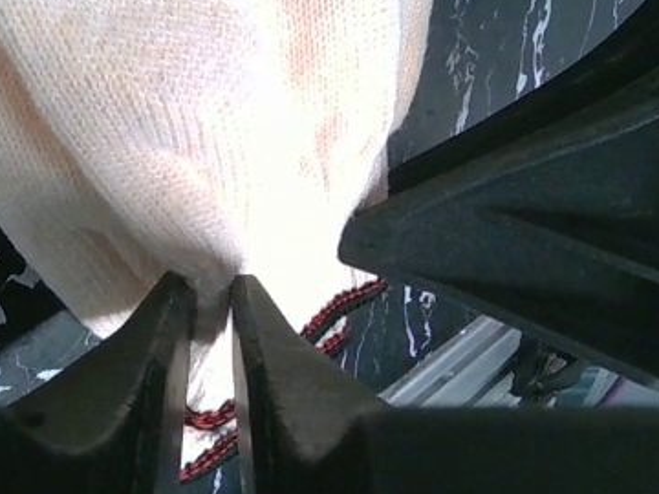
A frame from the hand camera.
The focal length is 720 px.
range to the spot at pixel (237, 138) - 0.132m
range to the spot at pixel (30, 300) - 0.135m
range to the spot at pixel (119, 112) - 0.113m
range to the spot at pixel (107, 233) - 0.127m
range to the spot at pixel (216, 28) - 0.124m
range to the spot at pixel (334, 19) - 0.145m
